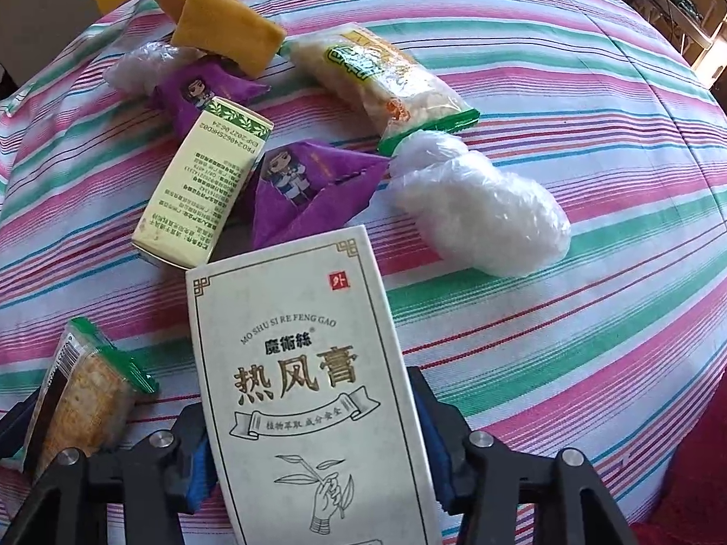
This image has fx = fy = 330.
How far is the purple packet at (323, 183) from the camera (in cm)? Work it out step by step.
True size: about 4.6 cm
Edges: (255, 201), (386, 168)
Size in the image = sqrt((386 - 255)^2 + (201 - 168)^2) = 135 px
Distance from the camera = focal length * true size / size in the image = 330 * 4.6 / 135 = 11.2 cm
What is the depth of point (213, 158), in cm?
11.8
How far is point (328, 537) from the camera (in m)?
0.063
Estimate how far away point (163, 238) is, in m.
0.110
